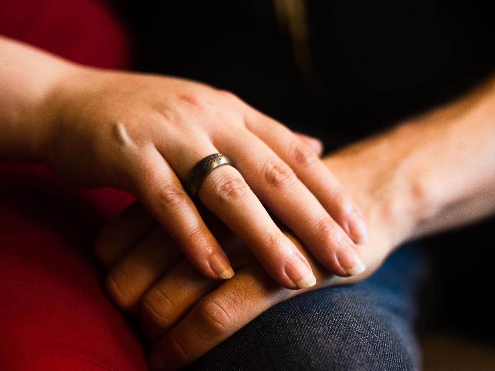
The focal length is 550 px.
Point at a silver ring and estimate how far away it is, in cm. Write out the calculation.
Position in the image: (205, 171)
Opposite edges: (188, 188), (221, 155)
Size in the image = sqrt((221 - 188)^2 + (188 - 155)^2) = 47 px
Physical size: about 2.0 cm
Depth = focal length * physical size / size in the image = 550 * 2.0 / 47 = 23.4 cm
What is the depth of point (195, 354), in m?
0.231
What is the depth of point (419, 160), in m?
0.299
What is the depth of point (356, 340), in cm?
22.8
